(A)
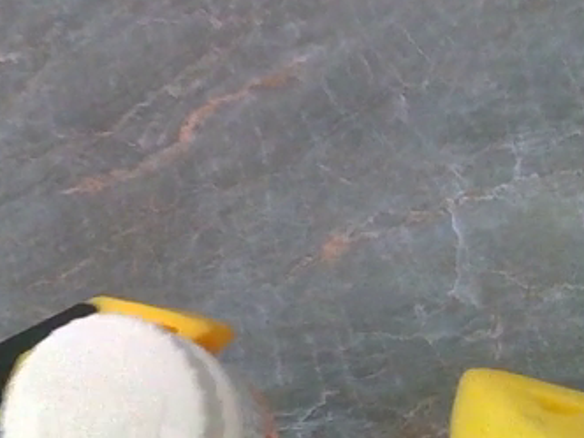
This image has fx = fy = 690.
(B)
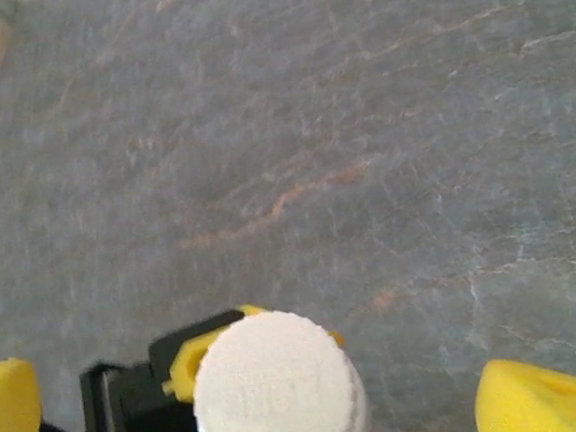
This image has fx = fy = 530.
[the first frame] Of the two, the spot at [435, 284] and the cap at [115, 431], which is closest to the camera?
The cap at [115, 431]
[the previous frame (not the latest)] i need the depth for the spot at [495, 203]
0.334 metres
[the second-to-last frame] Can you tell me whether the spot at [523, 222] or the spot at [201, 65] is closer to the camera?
The spot at [523, 222]
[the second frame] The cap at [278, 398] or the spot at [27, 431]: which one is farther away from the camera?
The cap at [278, 398]
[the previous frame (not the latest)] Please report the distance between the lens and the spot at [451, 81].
0.347 metres
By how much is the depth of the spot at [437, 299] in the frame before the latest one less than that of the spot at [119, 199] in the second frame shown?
0.171 metres
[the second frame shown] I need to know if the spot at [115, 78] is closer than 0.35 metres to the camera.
No
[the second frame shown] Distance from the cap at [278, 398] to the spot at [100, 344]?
0.390 metres
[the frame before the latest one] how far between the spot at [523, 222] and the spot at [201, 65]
0.197 metres
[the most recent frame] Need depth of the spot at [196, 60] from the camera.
0.516 metres
